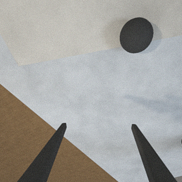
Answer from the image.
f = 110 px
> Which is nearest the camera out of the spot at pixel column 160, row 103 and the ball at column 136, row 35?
the ball at column 136, row 35
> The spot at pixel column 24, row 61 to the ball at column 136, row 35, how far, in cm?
approx 18.9 centimeters
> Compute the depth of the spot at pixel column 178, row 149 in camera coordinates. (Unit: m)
Depth: 0.300 meters.
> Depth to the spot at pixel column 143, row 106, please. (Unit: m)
The camera is 0.233 meters from the spot at pixel column 143, row 106.
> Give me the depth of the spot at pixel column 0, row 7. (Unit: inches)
Roughly 6.6 inches from the viewpoint.
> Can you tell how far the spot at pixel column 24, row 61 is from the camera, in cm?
Somewhere near 20.3 centimeters.
